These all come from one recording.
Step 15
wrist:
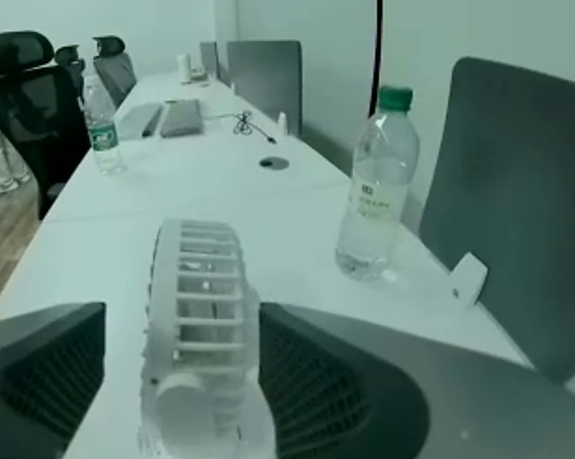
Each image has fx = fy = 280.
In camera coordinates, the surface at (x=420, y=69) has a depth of 63.2 centimetres.
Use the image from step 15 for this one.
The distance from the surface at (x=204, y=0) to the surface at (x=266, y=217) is 298.1 centimetres.
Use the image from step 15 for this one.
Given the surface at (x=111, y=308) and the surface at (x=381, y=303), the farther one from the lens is the surface at (x=381, y=303).
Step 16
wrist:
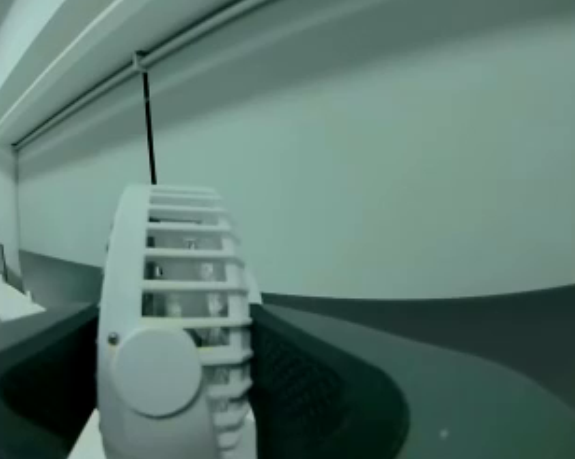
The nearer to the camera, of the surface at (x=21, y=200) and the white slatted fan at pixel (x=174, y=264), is the white slatted fan at pixel (x=174, y=264).
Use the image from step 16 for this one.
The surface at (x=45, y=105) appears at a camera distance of 102.8 centimetres.
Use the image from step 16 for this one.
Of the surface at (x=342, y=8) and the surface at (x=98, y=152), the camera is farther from the surface at (x=98, y=152).
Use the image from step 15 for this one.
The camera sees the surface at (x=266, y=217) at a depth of 45.5 centimetres.
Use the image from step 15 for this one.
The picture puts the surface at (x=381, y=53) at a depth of 73.9 centimetres.
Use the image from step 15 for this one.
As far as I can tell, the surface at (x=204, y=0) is 221.6 centimetres from the camera.
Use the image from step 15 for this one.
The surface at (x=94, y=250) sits 34.4 centimetres from the camera.
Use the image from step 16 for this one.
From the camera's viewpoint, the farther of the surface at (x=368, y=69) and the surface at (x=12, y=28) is the surface at (x=12, y=28).
